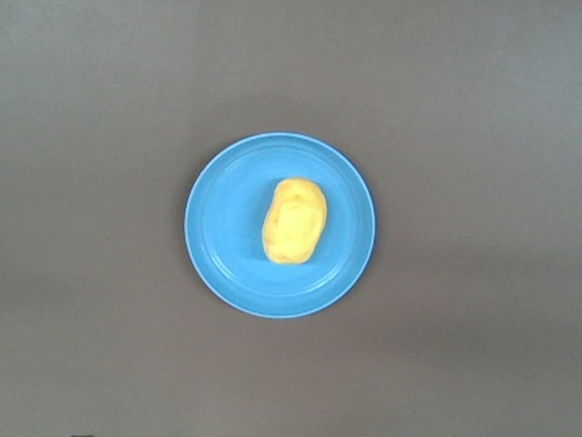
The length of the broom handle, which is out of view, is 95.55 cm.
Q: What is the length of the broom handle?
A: 95.55 cm
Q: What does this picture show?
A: It shows a yellow, potato-like item on a blue plate, viewed from above on a grey-brown surface.
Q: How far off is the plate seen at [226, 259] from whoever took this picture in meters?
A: 0.566
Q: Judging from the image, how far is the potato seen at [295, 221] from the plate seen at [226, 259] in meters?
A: 0.101
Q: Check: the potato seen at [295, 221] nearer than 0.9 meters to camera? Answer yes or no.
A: yes
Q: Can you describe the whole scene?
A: A round blue plate sits on a plain grey-brown surface, seen from above. A single yellow, lumpy, oblong item that looks like a potato rests on the plate. The surface around the plate is mostly bare.
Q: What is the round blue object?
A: A plate
